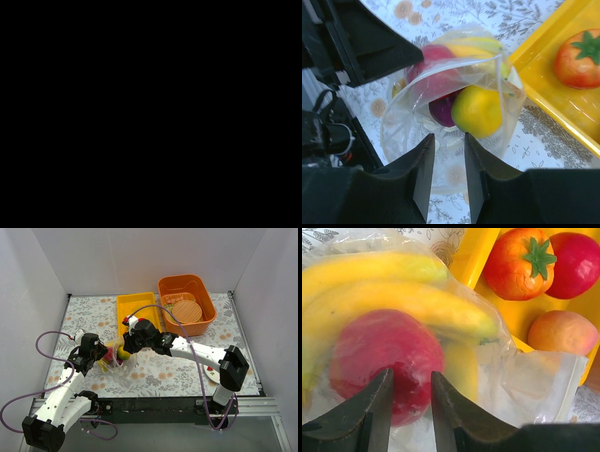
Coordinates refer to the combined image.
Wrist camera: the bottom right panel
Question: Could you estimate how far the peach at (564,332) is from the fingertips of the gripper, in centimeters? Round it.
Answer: 26 cm from the fingertips.

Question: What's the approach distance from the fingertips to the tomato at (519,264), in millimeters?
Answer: 156 mm along the approach axis.

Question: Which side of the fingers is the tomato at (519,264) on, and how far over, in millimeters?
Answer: 107 mm to the right, approximately.

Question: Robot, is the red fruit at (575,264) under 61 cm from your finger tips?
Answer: Yep

